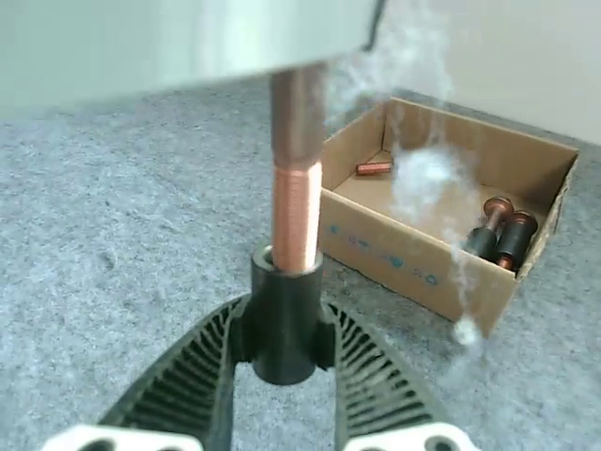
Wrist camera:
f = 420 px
**Give the depth of pixel <548, 219> relative to the camera. Give it in cm.**
Looks like 24.2 centimetres.

**Give the depth of pixel <473, 304> relative to the camera. Give it in cm.**
Looks like 22.7 centimetres.

**Give the depth of pixel <213, 320> relative to the camera. Give it in cm.**
Looks like 10.8 centimetres.

**Give the depth of pixel <148, 352> relative to the camera. Give it in cm.**
Looks like 23.2 centimetres.

